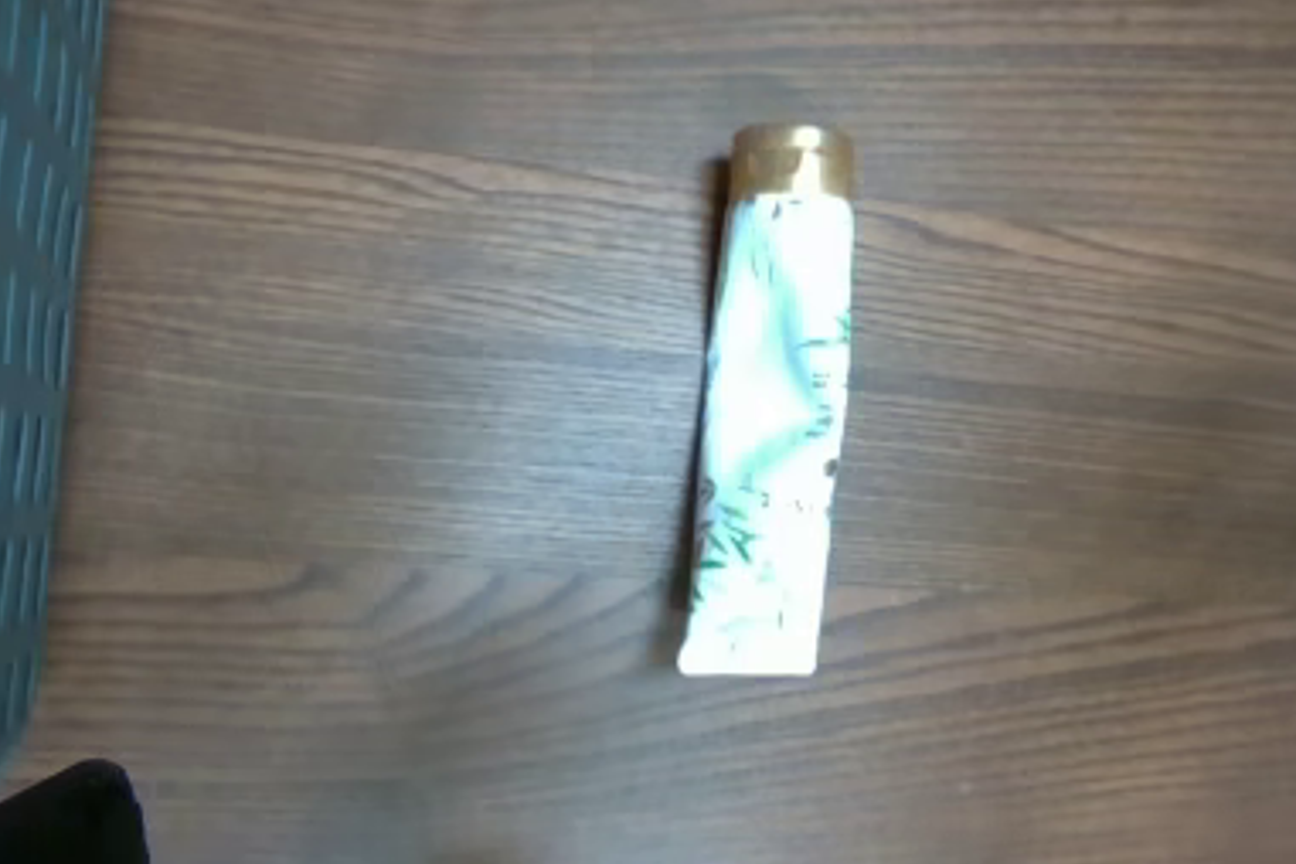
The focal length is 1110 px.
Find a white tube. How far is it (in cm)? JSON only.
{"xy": [780, 331], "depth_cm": 41.9}
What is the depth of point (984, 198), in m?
0.485
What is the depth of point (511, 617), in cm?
43.0
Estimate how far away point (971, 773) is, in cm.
46.6
